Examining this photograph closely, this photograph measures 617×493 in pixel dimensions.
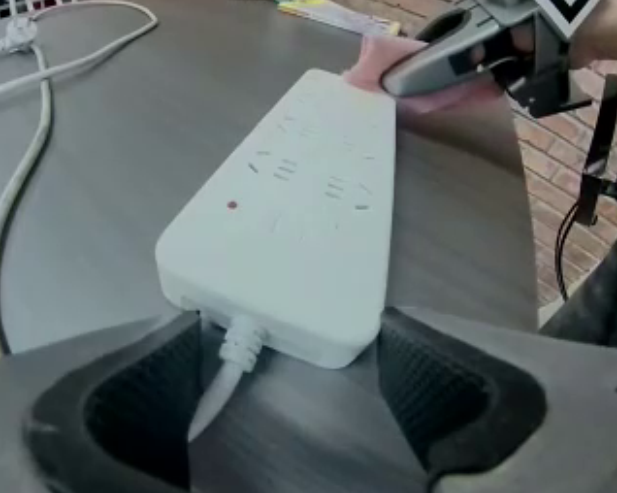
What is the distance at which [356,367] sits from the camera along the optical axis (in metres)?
0.121

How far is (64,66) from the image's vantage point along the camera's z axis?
18.6 centimetres

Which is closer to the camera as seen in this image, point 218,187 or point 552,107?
point 218,187

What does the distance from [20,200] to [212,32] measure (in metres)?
0.365

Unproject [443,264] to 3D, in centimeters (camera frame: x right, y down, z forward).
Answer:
(7.7, 1.3, 16.6)

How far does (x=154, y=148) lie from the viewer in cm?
16.6

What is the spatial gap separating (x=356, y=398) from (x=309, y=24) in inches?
24.32

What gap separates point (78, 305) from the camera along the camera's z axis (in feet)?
0.338

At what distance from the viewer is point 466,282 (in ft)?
0.530

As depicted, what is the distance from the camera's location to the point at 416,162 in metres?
0.229

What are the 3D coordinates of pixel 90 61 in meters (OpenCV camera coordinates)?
(-0.223, -0.176, 0.211)

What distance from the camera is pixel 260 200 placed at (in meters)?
0.109

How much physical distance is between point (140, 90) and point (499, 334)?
0.280m

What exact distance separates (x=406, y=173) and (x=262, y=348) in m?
0.164

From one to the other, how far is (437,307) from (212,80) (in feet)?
0.854

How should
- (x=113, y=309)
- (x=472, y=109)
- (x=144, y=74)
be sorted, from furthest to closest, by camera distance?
(x=472, y=109)
(x=144, y=74)
(x=113, y=309)

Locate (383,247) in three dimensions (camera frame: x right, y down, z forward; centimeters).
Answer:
(2.8, 0.1, 11.2)

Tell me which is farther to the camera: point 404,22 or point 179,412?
point 404,22

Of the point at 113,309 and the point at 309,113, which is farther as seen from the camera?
the point at 309,113

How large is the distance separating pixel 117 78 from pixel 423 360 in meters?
0.303

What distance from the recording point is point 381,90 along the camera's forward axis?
0.224 meters

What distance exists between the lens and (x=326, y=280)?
0.103 metres

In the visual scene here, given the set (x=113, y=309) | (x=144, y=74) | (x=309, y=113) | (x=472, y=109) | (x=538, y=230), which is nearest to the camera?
(x=113, y=309)
